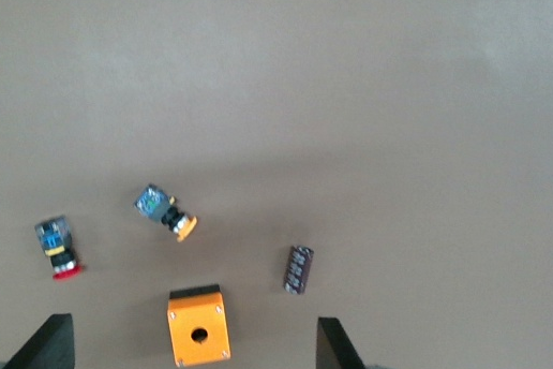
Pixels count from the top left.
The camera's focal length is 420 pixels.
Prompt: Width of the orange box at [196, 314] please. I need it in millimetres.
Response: About 71mm.

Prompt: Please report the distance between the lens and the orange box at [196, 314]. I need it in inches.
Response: Its depth is about 20.8in.

